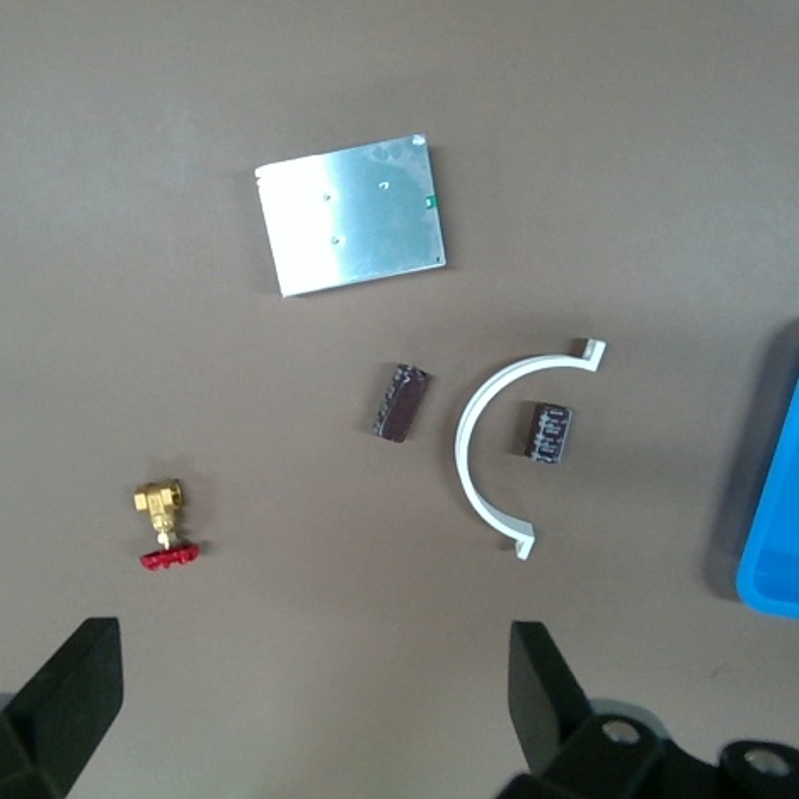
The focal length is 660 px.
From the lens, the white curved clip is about 22.6 inches away.
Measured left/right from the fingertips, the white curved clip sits 5.5 inches right.
